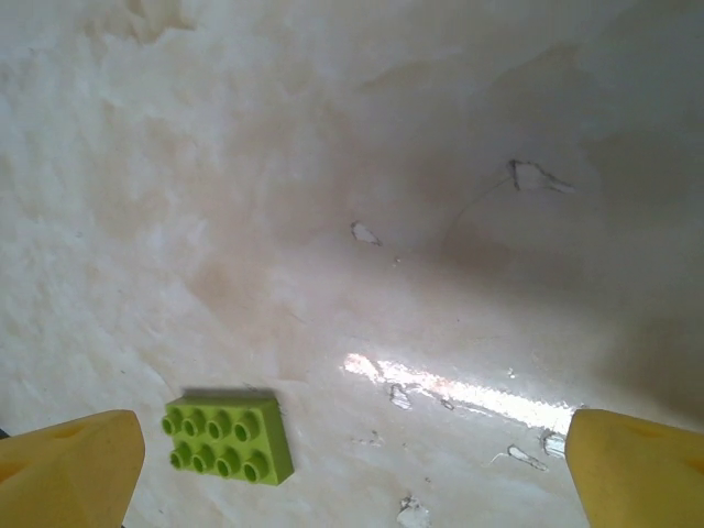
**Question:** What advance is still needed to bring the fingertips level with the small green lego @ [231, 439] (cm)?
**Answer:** approx. 5.9 cm

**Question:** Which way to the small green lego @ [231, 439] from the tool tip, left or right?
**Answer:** left

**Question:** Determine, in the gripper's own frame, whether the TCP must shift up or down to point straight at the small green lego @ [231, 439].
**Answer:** down

